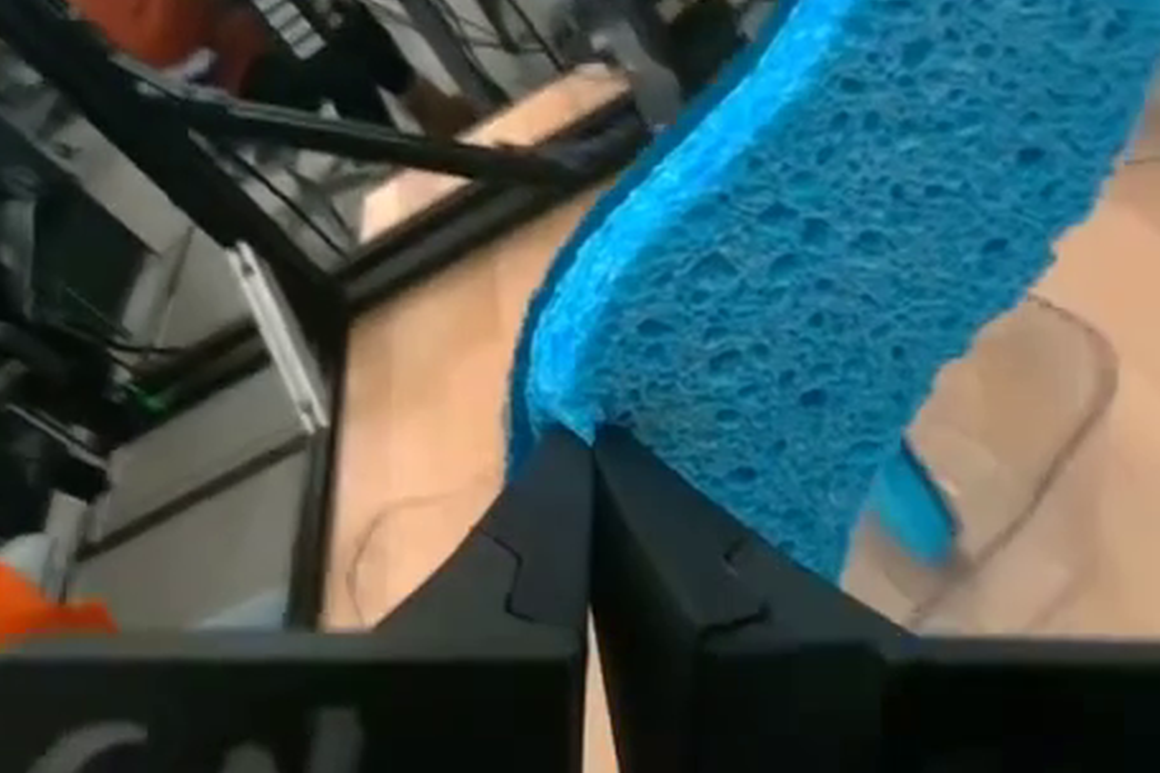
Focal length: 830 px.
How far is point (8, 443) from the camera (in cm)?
58.1
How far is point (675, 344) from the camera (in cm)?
10.8
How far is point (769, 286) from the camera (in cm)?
10.7
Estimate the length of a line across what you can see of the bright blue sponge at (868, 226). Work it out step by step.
Physical size ≈ 5.1 cm
Opposite edges: (698, 108), (995, 314)
Size in the image = √((995 - 698)² + (314 - 108)²) = 361 px
